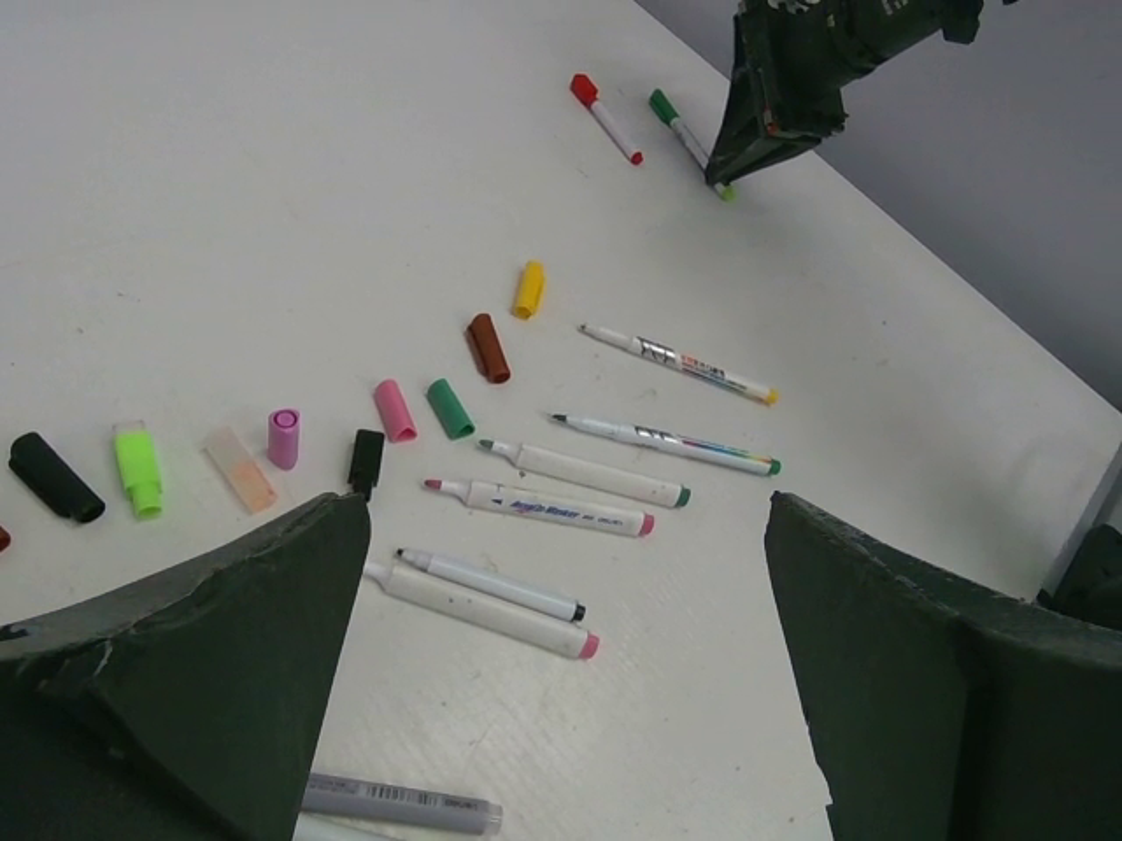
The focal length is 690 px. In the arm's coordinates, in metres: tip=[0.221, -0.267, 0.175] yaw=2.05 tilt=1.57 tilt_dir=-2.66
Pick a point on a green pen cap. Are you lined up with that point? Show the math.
Green pen cap: pixel (134, 445)
Spot straight below the gripper: (427, 716)
Error right in the picture: about -0.134 m
Error up in the picture: about 0.085 m
Picture right, in the arm's axes = (cos(yaw), sin(yaw)) = (cos(2.05), sin(2.05)) = (-0.461, 0.887)
Picture up, in the arm's axes = (-sin(yaw), cos(yaw)) = (-0.887, -0.461)
Move = error right * picture right + error up * picture up = -0.134 * (-0.461, 0.887) + 0.085 * (-0.887, -0.461) = (-0.014, -0.158) m
New position = tip + move = (0.221, -0.267) + (-0.014, -0.158) = (0.207, -0.425) m
Distance to move = sqrt((-0.014)^2 + (-0.158)^2) = 0.159 m
Lined up (within 0.02 m)? 0.159 >= 0.02, so no
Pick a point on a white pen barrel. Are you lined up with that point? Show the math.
White pen barrel: pixel (411, 586)
Spot straight below the gripper: (427, 716)
Error right in the picture: about -0.015 m
Error up in the picture: about 0.049 m
Picture right, in the arm's axes = (cos(yaw), sin(yaw)) = (cos(2.05), sin(2.05)) = (-0.461, 0.887)
Picture up, in the arm's axes = (-sin(yaw), cos(yaw)) = (-0.887, -0.461)
Move = error right * picture right + error up * picture up = -0.015 * (-0.461, 0.887) + 0.049 * (-0.887, -0.461) = (-0.037, -0.036) m
New position = tip + move = (0.221, -0.267) + (-0.037, -0.036) = (0.184, -0.303) m
Distance to move = sqrt((-0.037)^2 + (-0.036)^2) = 0.052 m
Lined up (within 0.02 m)? 0.052 >= 0.02, so no
